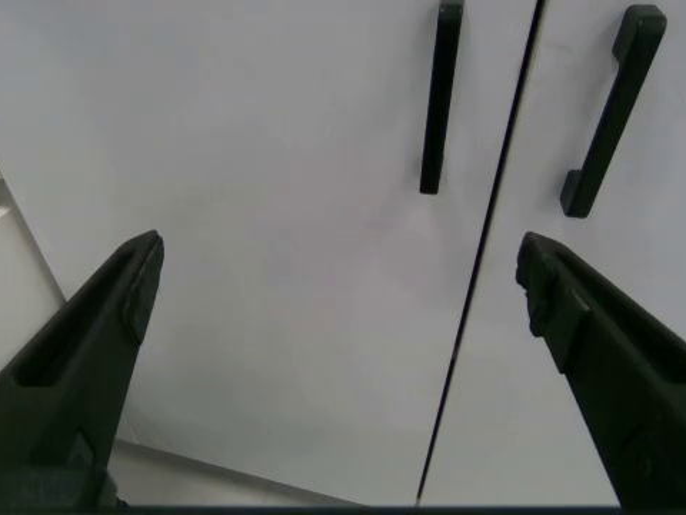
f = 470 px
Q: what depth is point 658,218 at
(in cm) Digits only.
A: 30.2
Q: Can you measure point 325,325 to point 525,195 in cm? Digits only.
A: 19.7
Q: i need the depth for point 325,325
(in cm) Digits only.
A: 41.1
